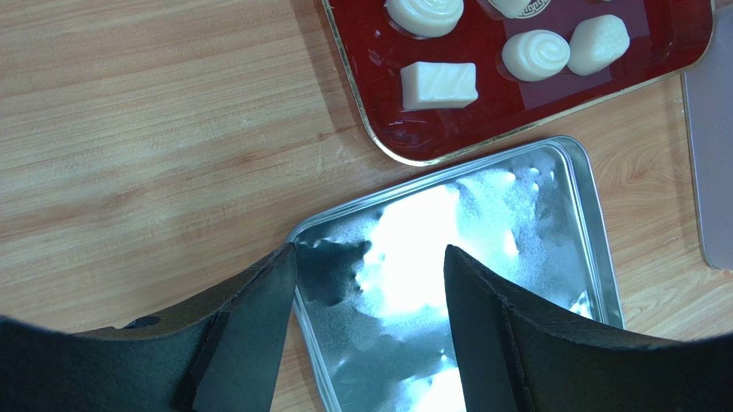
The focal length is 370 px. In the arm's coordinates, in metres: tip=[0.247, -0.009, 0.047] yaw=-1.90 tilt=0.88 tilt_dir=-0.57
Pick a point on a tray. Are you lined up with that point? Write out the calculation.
Tray: at (510, 206)
Going straight down, the gripper lands at: (348, 244)
Offset right in the picture ≈ 0.096 m
Offset up in the picture ≈ 0.020 m
Picture right, in the arm's axes = (cos(yaw), sin(yaw)) = (cos(-1.90), sin(-1.90)) = (-0.323, -0.946)
Picture up, in the arm's axes = (-sin(yaw), cos(yaw)) = (0.946, -0.323)
Move = offset right × picture right + offset up × picture up = 0.096 × (-0.323, -0.946) + 0.020 × (0.946, -0.323) = (-0.012, -0.097) m
New position = tip + move = (0.247, -0.009) + (-0.012, -0.097) = (0.235, -0.106) m
Distance to move = √((-0.012)² + (-0.097)²) = 0.098 m
Lined up (within 0.02 m)? 0.098 ≥ 0.02, so no
